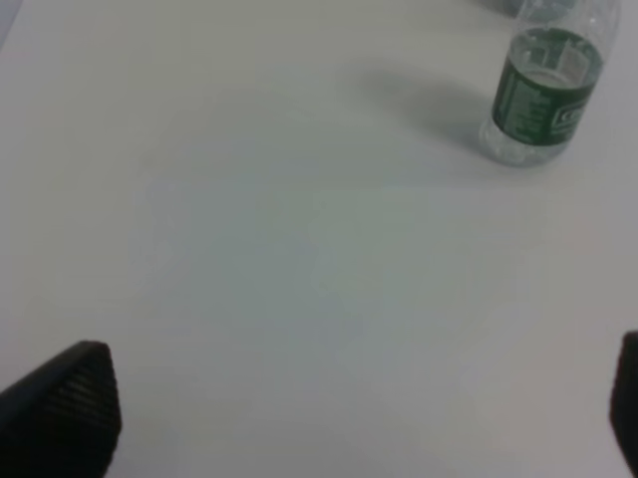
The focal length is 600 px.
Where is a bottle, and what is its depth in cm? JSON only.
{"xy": [543, 100], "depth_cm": 38.3}
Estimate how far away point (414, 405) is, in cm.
33.4
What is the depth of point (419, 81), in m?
0.51
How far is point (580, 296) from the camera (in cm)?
38.1
